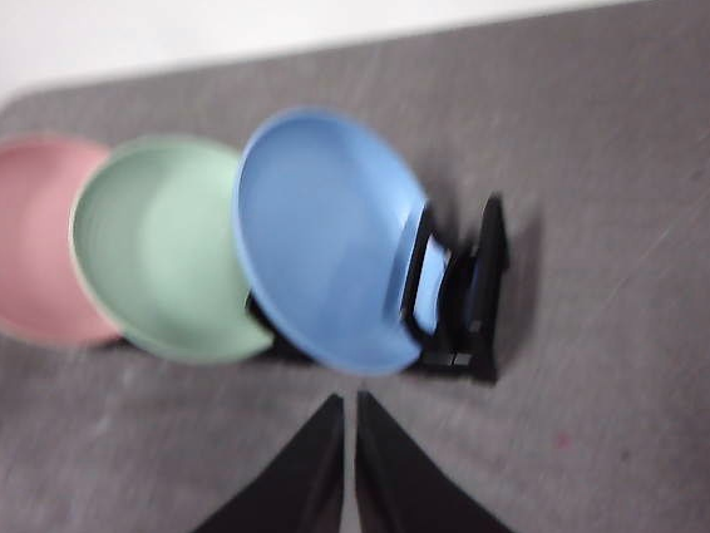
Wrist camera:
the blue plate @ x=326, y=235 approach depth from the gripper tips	301 mm
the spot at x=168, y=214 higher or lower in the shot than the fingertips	Higher
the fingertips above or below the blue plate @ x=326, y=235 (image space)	Below
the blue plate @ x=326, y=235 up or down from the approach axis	Down
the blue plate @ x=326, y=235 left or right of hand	Left
